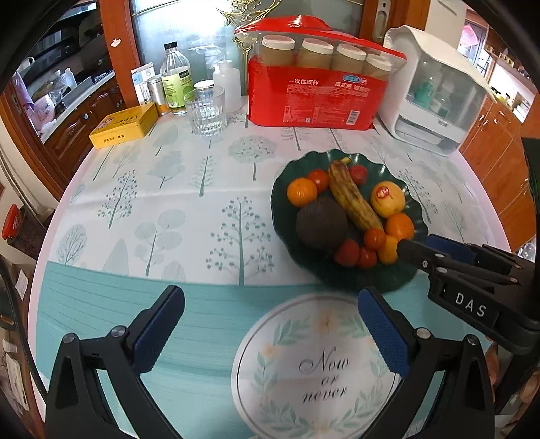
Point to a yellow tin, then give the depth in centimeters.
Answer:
(125, 125), 34.8 centimeters

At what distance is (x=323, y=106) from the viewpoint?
0.35 m

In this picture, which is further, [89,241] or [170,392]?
[89,241]

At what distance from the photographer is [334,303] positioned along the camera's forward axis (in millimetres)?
227

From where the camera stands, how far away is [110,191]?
1.000ft

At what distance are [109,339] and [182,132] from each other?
0.44 metres

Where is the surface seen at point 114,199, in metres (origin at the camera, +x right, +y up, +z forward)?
(-0.278, 0.053, 0.297)

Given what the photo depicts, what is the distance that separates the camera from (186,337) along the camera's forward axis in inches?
7.88

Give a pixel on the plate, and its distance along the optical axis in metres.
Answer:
(280, 192), 0.276 metres

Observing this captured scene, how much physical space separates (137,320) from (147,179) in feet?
1.05

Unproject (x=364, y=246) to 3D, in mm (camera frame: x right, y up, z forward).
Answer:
(119, -21, 240)

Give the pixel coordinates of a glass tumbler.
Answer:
(206, 111)

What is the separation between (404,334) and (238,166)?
32.4cm

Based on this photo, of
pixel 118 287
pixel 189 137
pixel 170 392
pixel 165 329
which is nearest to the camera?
pixel 165 329

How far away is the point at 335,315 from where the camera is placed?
0.22 meters

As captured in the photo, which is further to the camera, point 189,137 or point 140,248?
point 189,137

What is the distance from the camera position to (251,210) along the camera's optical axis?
0.29 metres

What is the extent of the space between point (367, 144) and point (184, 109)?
1.450 feet

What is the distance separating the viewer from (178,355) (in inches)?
7.41

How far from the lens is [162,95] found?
15.48 inches
